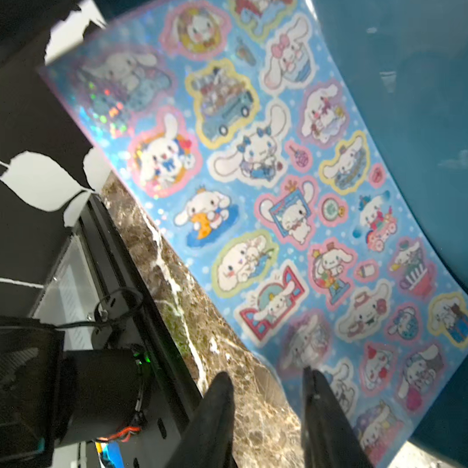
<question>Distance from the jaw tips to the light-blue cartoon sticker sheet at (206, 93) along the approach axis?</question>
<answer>35 mm</answer>
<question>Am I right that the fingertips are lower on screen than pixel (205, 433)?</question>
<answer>No</answer>
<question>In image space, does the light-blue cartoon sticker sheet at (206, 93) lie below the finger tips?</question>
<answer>No</answer>
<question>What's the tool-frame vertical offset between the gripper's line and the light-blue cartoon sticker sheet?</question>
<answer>Up 79 mm</answer>
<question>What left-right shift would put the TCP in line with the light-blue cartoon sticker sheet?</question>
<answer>Left 19 mm</answer>
